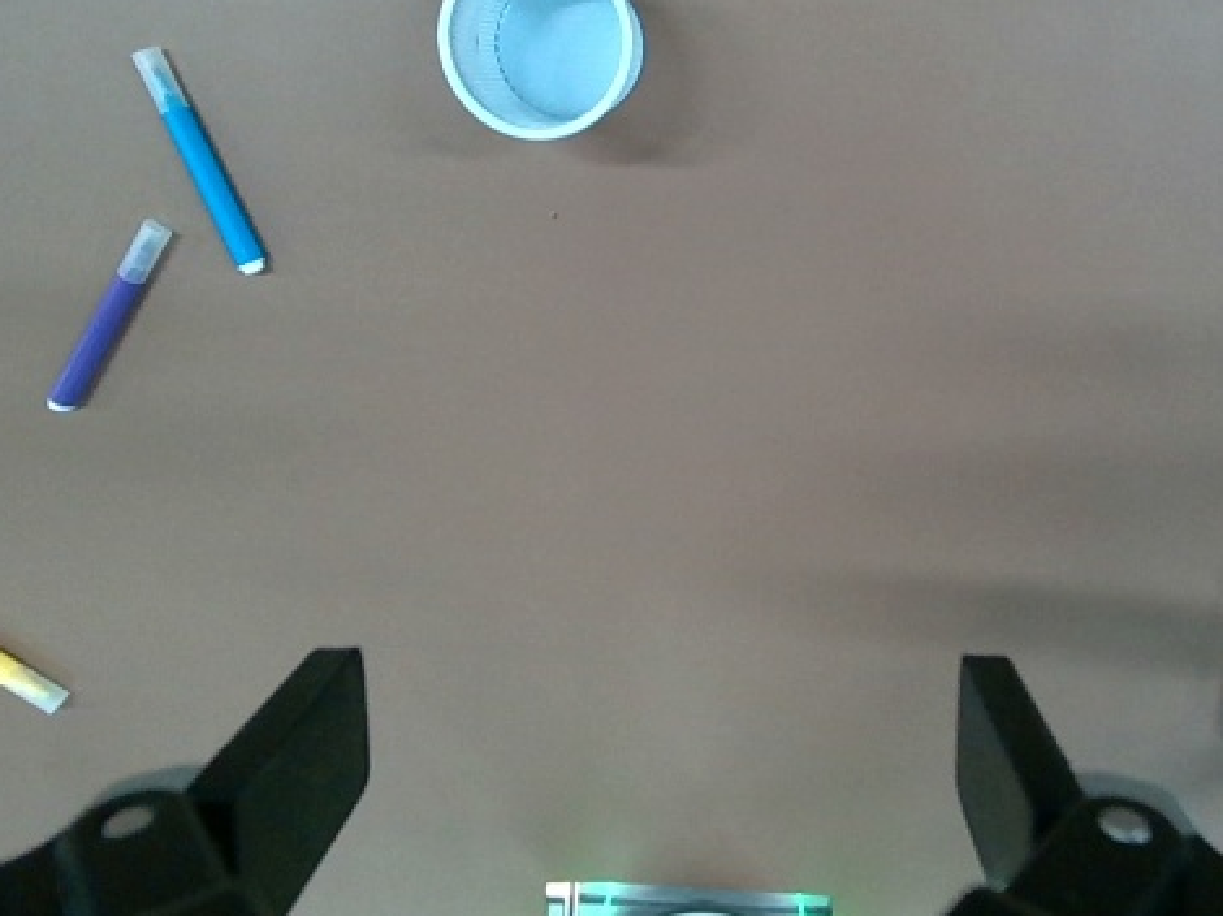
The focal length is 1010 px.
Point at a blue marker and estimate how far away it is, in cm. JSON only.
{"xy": [152, 63], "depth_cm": 55.3}
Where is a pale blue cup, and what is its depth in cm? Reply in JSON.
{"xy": [539, 29], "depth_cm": 55.0}
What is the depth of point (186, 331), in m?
0.594
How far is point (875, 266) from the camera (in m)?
0.585
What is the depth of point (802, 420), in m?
0.607
